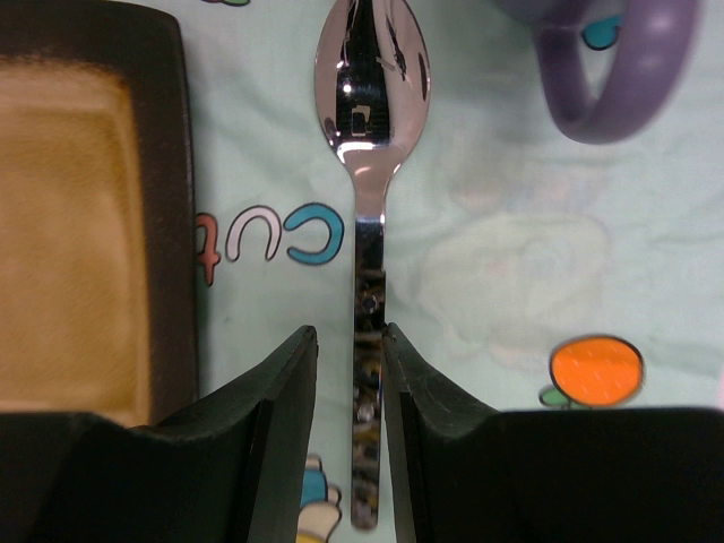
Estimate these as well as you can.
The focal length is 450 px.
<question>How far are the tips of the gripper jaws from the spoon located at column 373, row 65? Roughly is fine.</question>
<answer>about 9 cm</answer>
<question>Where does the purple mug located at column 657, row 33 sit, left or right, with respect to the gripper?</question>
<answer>right</answer>
